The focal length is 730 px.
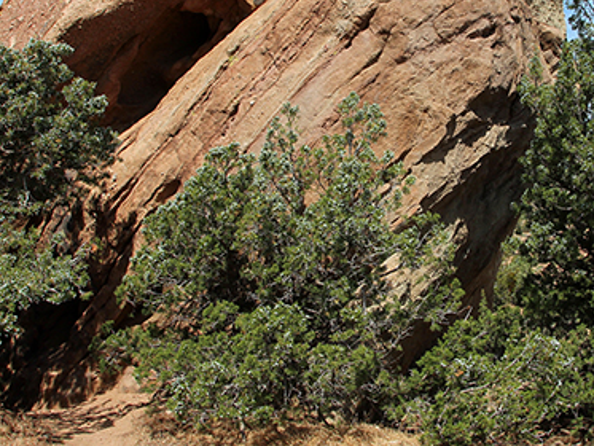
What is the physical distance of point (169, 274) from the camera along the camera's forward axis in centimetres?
927

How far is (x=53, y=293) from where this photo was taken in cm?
917

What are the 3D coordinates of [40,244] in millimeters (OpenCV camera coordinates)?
(-3797, 276, 11700)

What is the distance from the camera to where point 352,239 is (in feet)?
29.1

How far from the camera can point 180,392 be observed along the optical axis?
831 cm

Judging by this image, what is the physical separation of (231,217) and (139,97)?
5867 millimetres

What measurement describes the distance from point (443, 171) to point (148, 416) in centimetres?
486

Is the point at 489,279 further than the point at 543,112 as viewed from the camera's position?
Yes

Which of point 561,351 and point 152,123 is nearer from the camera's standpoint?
point 561,351

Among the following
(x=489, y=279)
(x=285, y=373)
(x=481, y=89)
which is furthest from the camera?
(x=489, y=279)

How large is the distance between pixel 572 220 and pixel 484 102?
6.80ft

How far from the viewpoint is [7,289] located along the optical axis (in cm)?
899

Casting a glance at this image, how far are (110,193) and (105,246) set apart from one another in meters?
0.80

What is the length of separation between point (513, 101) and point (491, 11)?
138 centimetres

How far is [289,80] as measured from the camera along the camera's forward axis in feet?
34.4

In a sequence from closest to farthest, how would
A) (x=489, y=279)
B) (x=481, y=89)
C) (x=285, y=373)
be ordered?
(x=285, y=373) → (x=481, y=89) → (x=489, y=279)

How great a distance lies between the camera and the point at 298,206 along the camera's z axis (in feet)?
30.6

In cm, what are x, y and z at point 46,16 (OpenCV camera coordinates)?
(-421, -354, 1278)

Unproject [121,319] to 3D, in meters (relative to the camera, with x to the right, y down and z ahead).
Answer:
(-2.47, 1.35, 11.16)

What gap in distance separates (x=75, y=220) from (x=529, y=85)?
23.2 ft

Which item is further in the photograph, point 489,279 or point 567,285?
point 489,279

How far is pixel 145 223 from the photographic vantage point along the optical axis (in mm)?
9499

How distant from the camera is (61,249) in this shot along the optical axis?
1106cm
